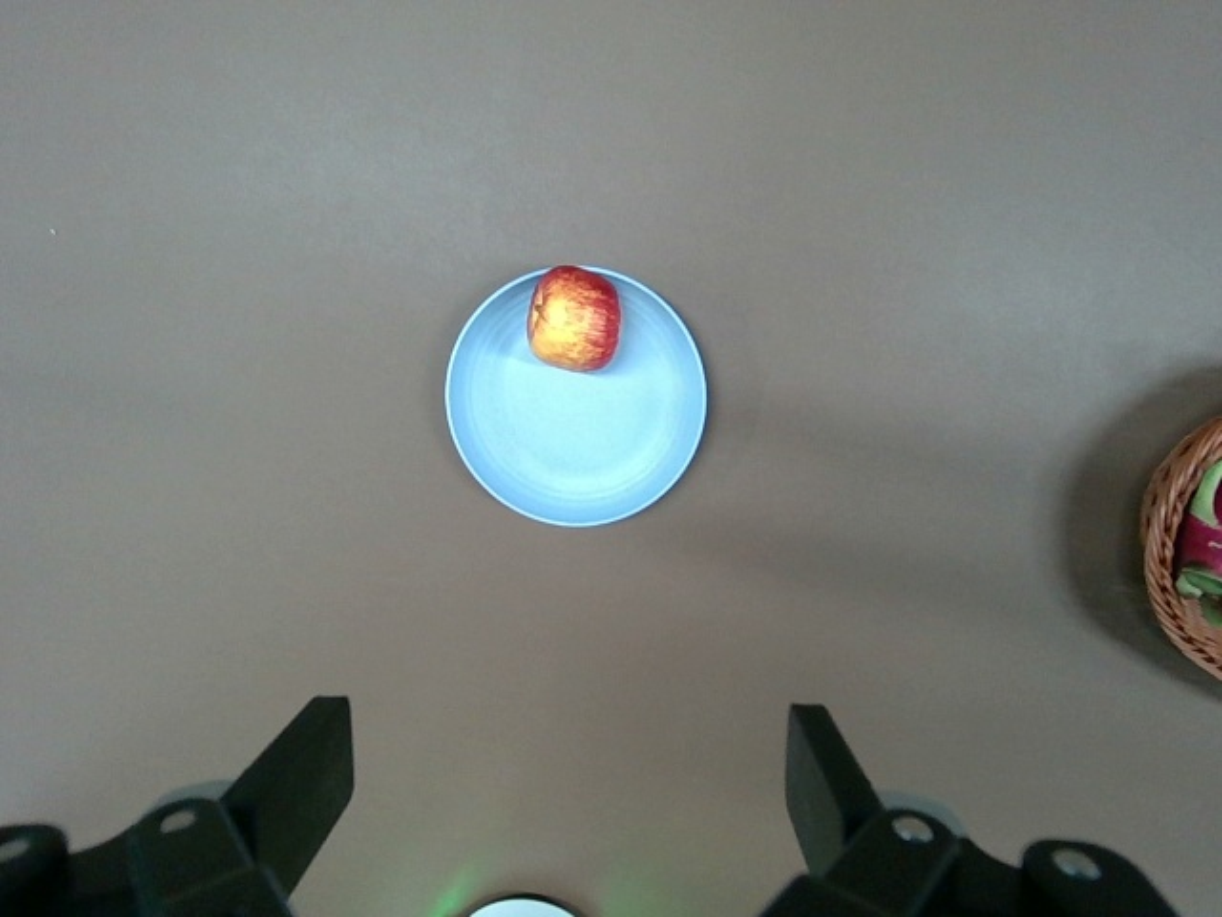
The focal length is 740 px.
To pick up the apple at column 575, row 314, how wide is it across (cm)? Leave out the unit.
6.6

nearer the camera? the blue plate at column 569, row 447 or the apple at column 575, row 314
apple

